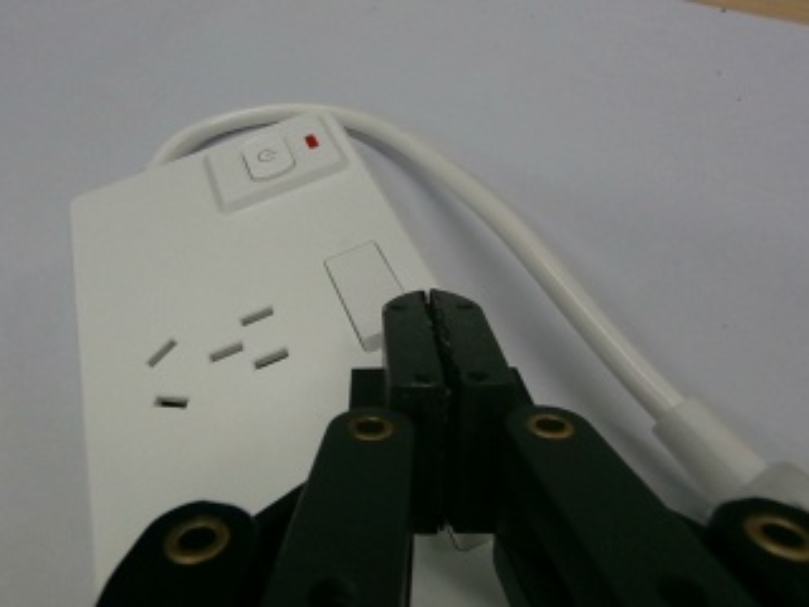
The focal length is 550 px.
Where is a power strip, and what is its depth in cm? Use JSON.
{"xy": [213, 380], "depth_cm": 11.9}
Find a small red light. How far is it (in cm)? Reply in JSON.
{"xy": [314, 142], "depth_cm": 16.0}
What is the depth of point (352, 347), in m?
0.12
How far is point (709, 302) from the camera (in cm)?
14.3
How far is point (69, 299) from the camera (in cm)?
17.3
